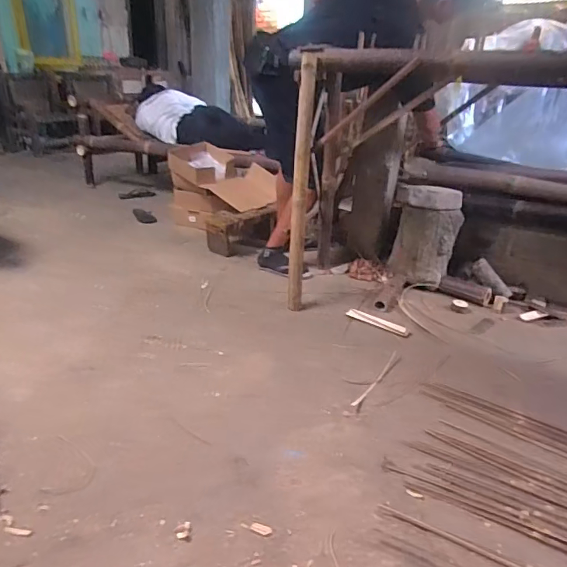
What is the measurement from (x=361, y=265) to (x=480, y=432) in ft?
3.498

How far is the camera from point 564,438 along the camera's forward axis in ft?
3.971

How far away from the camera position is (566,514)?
98.9 cm

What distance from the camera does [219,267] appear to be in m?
2.184

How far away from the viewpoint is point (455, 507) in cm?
98.9

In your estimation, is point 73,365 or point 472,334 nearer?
point 73,365

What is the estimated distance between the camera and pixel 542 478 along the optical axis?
107.3 centimetres

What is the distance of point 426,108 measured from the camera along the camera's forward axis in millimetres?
1849

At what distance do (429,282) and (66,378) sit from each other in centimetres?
146.8

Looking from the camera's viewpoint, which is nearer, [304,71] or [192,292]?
[304,71]

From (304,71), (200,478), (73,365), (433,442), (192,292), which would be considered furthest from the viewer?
(192,292)

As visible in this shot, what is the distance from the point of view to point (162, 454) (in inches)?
41.36

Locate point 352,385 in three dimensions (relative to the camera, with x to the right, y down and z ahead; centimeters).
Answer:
(20.6, 31.0, 137.7)

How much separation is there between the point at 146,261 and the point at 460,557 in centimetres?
178.9

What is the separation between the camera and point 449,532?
93.0 centimetres

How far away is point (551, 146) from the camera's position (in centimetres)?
210.4

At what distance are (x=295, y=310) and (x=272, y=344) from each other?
0.274 meters

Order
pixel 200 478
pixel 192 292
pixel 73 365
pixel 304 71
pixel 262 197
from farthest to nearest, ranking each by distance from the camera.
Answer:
pixel 262 197 → pixel 192 292 → pixel 304 71 → pixel 73 365 → pixel 200 478

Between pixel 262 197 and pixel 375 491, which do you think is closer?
pixel 375 491

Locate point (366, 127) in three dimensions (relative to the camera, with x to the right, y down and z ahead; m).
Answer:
(0.340, -0.648, 1.941)

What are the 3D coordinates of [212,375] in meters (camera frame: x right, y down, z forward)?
(-0.217, 0.280, 1.362)

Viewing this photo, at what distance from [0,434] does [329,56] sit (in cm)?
146.6

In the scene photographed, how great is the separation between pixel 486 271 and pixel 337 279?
0.612 m
